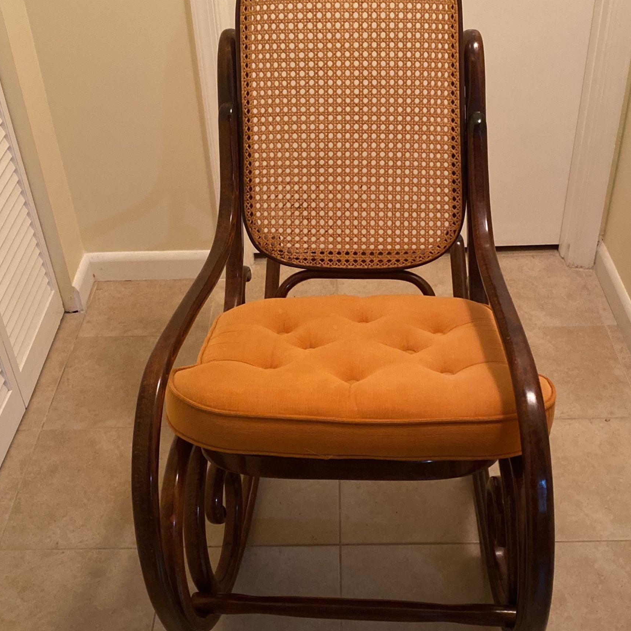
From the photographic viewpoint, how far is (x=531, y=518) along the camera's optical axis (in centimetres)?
95

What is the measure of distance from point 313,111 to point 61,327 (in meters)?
0.98

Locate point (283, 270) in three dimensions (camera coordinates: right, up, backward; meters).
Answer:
(-0.09, 0.13, -2.19)

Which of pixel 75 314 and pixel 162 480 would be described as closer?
pixel 162 480

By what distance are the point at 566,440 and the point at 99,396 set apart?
3.42 ft

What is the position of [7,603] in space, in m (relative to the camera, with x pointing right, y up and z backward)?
(-0.55, -0.51, -1.38)

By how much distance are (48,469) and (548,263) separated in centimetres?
140

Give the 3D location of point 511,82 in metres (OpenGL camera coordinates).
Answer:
(0.48, 0.58, -1.93)

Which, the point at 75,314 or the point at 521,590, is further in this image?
the point at 75,314

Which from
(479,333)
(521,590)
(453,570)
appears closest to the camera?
(521,590)

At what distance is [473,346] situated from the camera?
116cm

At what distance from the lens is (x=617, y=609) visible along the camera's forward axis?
1334 mm

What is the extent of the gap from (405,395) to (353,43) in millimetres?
663

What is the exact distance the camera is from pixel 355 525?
1.50 m

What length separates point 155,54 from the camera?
184cm

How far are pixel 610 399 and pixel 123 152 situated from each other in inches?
51.7

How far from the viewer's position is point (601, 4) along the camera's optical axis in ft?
5.90

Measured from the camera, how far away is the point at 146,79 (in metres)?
1.88

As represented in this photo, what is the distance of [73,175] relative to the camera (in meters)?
2.02

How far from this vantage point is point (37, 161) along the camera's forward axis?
5.97 ft

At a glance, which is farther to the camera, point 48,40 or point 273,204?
point 48,40

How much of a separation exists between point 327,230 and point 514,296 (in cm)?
76

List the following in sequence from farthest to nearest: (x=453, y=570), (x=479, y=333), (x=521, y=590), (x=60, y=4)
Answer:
(x=60, y=4), (x=453, y=570), (x=479, y=333), (x=521, y=590)
